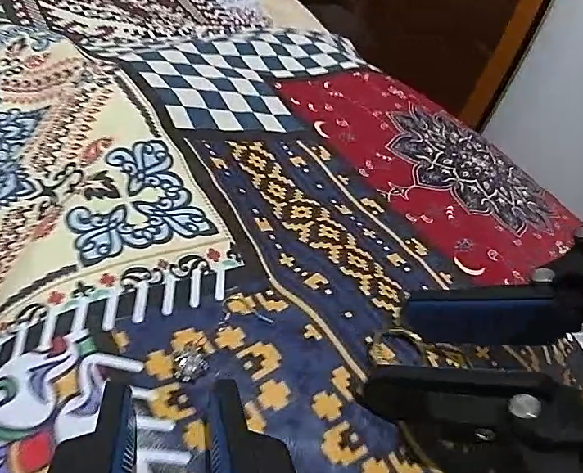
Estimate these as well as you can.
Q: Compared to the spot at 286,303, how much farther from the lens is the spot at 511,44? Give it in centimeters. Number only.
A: 90.8
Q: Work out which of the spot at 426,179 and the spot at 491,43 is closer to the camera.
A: spot at 426,179
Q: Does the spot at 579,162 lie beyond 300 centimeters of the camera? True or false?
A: false
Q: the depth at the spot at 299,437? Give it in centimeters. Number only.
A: 13.1
